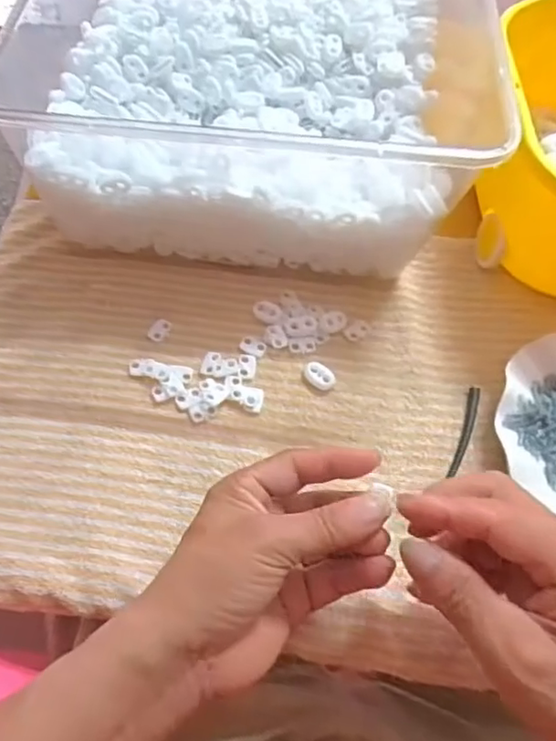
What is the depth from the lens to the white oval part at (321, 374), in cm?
39.7
